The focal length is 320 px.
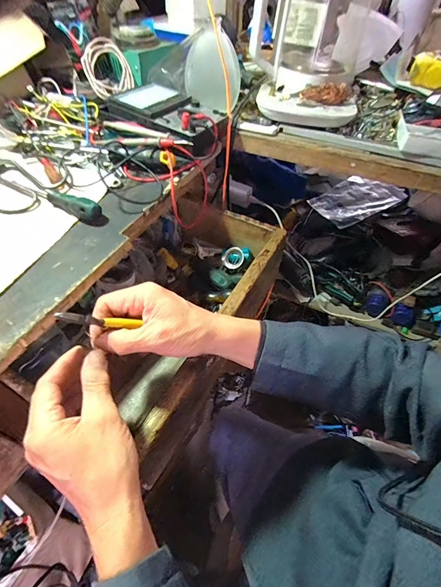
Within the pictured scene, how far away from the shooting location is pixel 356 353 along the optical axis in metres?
0.35

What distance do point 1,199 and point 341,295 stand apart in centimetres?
71.3

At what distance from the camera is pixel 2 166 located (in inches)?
17.51

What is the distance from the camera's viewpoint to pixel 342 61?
1.888ft

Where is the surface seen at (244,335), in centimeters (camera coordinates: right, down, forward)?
(2.5, 4.5, 33.7)

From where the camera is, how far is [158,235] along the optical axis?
58.9cm

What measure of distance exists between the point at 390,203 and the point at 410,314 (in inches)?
11.77

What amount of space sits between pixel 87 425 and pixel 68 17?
25.32 inches

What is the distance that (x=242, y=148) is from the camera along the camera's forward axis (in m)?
0.56

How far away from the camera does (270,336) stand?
1.143 ft

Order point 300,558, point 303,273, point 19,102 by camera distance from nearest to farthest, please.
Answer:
point 300,558, point 19,102, point 303,273

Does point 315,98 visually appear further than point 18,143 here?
Yes

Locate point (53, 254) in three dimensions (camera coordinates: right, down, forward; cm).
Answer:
(-18.8, -4.4, 35.9)

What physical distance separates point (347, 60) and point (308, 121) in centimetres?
16.4

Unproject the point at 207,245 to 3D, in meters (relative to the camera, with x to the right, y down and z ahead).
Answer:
(-0.024, -0.091, 0.604)

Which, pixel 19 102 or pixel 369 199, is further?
pixel 369 199

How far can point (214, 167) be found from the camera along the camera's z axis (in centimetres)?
63.0

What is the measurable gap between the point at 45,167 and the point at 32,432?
0.36 meters

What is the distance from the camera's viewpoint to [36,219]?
0.39 m

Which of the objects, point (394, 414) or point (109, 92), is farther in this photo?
point (109, 92)

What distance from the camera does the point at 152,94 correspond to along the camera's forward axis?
0.55m

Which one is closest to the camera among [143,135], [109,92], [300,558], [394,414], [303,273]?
[394,414]

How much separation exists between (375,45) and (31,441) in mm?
818
